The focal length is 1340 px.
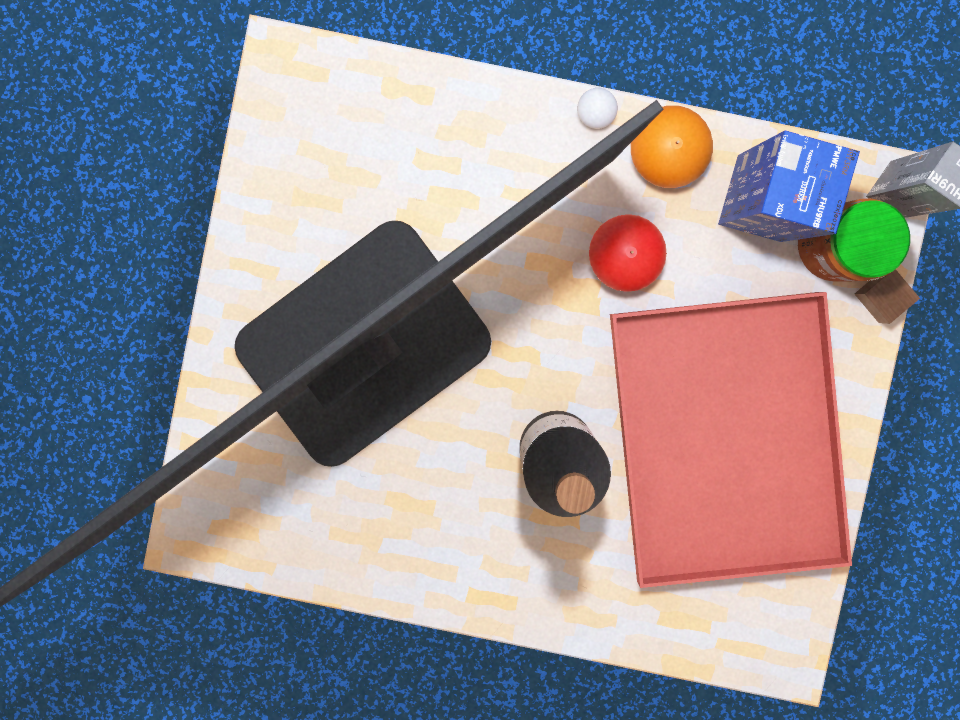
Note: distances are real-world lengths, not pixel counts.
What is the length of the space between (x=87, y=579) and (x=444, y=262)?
5.064 ft

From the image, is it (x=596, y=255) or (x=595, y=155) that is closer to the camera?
(x=595, y=155)

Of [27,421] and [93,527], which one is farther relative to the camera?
[27,421]

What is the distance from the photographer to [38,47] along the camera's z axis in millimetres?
2177

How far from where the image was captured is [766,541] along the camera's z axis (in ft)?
4.429

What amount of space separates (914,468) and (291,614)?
106.0cm

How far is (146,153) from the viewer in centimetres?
218.5

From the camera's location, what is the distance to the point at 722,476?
4.419 ft

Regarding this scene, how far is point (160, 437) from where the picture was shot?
2.211 m

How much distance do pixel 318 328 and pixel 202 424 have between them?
155 millimetres

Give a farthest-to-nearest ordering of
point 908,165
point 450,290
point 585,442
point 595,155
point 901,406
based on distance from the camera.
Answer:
1. point 901,406
2. point 450,290
3. point 908,165
4. point 585,442
5. point 595,155

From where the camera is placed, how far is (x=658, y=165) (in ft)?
4.159

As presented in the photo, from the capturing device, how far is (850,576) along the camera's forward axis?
7.266ft

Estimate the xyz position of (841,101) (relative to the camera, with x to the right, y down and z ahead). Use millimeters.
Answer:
(588, -420, 2171)

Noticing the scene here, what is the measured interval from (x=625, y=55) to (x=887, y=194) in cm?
97.3

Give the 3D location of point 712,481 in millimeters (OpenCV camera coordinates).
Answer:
(235, 123, 1347)

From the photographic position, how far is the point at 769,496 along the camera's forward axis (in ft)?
4.421
